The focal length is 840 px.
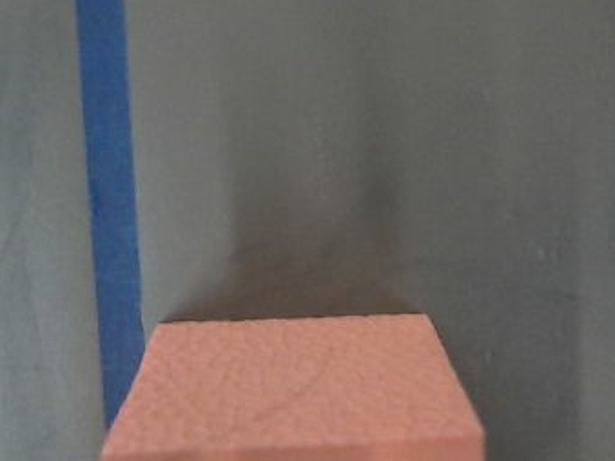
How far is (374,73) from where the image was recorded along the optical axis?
17.2cm

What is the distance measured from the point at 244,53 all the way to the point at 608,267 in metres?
0.090

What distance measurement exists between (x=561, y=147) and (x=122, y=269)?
96 mm

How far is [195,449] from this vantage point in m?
0.127

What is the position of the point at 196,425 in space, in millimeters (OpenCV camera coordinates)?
(-18, 31, 135)

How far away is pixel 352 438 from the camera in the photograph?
0.421ft

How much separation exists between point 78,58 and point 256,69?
0.037 metres

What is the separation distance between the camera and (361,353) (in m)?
0.163

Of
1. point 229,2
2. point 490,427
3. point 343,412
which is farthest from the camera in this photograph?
point 490,427

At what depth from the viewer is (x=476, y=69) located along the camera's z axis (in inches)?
6.80

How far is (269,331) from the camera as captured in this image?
176 mm

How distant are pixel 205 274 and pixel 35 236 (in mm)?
37

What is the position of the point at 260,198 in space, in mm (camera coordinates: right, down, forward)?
(-10, -7, 178)

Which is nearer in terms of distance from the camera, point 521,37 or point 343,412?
point 343,412

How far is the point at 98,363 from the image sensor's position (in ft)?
0.609

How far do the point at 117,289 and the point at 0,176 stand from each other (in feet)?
0.112

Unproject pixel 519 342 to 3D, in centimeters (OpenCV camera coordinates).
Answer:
(4.6, 2.4, 18.6)

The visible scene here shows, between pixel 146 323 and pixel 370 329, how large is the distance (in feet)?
0.161

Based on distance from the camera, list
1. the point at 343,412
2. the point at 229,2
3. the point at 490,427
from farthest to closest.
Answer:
the point at 490,427
the point at 229,2
the point at 343,412

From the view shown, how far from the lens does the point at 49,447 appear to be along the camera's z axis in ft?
0.623

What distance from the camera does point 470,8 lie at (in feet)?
0.557

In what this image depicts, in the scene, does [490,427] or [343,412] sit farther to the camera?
[490,427]

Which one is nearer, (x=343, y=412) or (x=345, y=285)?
(x=343, y=412)
